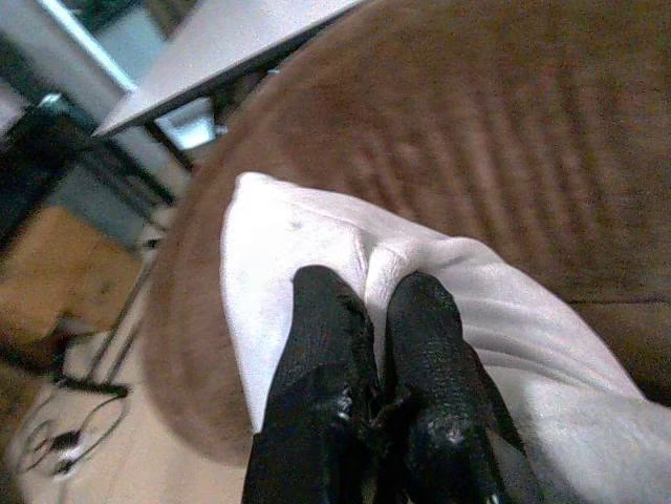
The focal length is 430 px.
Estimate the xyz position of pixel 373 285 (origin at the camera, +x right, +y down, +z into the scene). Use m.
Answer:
(0.008, 0.007, 0.088)

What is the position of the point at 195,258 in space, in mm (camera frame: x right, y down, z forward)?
(-160, 10, 484)

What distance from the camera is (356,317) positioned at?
0.072 meters

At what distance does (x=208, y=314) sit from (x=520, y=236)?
358 mm

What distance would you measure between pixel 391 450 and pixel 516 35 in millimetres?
423

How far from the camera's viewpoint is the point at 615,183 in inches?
15.62

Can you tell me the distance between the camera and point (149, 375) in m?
0.493

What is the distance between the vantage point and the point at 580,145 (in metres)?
0.394

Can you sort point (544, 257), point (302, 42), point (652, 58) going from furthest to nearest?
point (302, 42), point (544, 257), point (652, 58)

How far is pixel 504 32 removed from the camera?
389 mm

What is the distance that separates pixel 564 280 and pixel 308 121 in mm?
344

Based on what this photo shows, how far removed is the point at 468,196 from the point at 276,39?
35.3 centimetres

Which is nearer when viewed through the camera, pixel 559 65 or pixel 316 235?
pixel 316 235

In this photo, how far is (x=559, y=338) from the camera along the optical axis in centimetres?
12.3

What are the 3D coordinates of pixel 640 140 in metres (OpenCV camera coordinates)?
(0.265, -0.096, 0.369)

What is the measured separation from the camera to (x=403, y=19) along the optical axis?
43.2 centimetres

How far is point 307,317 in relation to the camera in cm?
7.3

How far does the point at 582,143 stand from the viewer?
0.392 meters

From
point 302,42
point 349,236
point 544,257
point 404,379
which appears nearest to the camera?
point 404,379

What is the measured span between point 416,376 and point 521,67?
40.8 cm

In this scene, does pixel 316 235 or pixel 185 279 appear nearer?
pixel 316 235

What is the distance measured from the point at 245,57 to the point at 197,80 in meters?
0.100

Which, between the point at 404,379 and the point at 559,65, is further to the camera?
the point at 559,65
